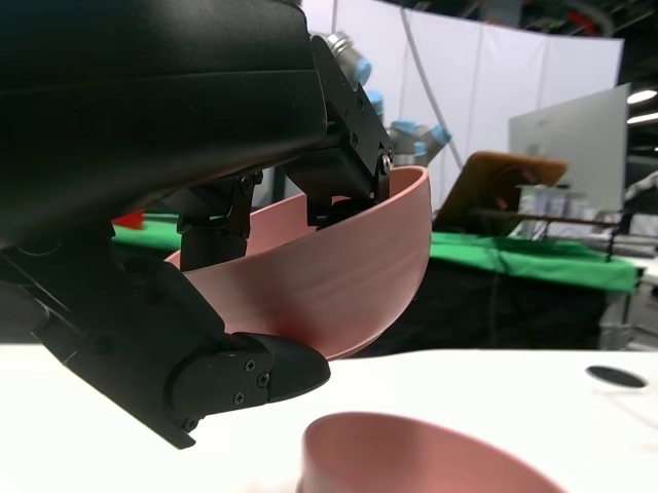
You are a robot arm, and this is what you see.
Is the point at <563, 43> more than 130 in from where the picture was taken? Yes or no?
No.
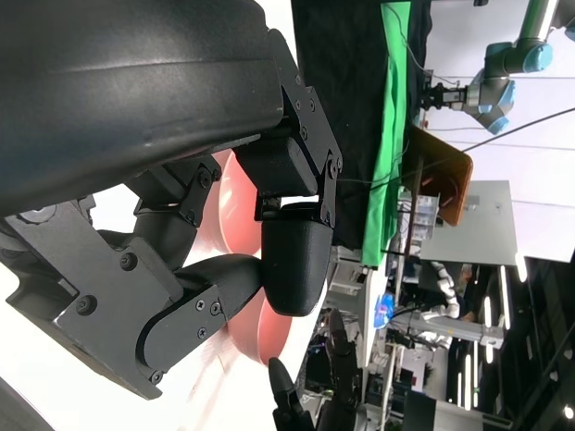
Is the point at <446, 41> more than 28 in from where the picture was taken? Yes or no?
Yes.
